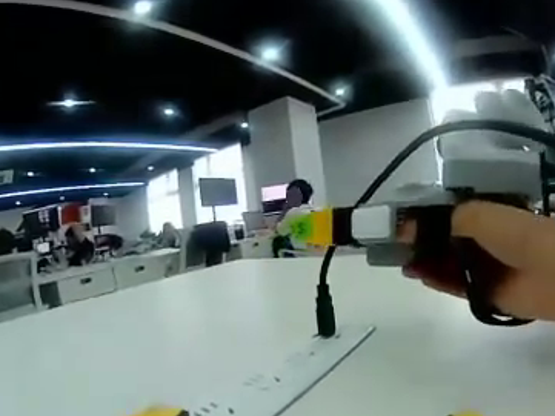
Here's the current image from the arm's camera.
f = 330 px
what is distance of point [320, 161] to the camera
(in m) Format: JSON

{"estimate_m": 4.53}

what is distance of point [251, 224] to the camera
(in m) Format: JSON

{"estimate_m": 3.57}

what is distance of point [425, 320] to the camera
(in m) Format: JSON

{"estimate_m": 0.27}

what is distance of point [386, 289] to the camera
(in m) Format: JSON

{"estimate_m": 0.41}

